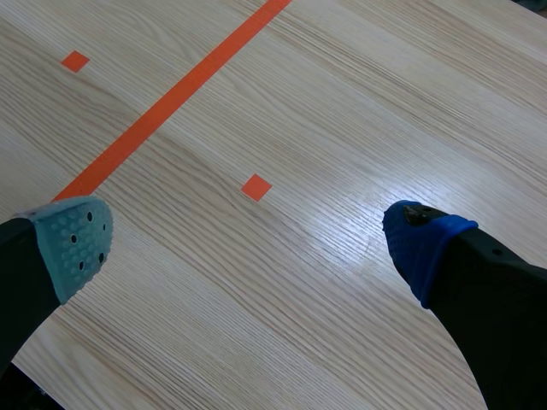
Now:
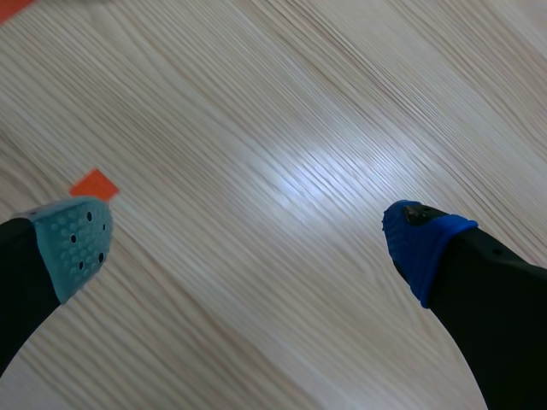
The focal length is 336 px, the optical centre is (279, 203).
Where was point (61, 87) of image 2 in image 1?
[225, 128]
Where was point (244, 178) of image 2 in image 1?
[348, 170]
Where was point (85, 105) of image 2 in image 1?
[241, 137]
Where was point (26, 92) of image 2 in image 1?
[207, 134]
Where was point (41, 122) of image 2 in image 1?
[218, 150]
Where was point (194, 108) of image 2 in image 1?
[307, 130]
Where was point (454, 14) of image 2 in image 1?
[464, 47]
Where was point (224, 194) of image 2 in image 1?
[338, 181]
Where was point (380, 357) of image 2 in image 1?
hidden
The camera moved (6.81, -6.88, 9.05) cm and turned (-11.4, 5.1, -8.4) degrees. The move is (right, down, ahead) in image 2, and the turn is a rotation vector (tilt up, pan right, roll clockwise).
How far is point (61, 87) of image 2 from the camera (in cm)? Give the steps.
In image 1: (225, 128)
Lens distortion: small
Without the rotation = (225, 128) rotated by (11.4, -5.1, 8.4) degrees = (207, 41)
Shift in x = 207 - 61 = 146 px
Pixels from centre = 207 - 279 = -72 px
Depth = (focal length * move right - pixels from centre * move ahead) / shift = (336 * 6.81 - (-72) * 9.05) / 146 = (2288.16 - (-651.6)) / 146 = 2939.76 / 146 = 20.1 cm
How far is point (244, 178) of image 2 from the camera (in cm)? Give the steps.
In image 1: (348, 170)
Lens distortion: small
Without the rotation = (348, 170) rotated by (11.4, -5.1, 8.4) degrees = (328, 110)
Shift in x = 328 - 244 = 84 px
Pixels from centre = 328 - 279 = 49 px
Depth = (focal length * move right - pixels from centre * move ahead) / shift = (336 * 6.81 - 49 * 9.05) / 84 = (2288.16 - 443.45) / 84 = 1844.71 / 84 = 22.0 cm
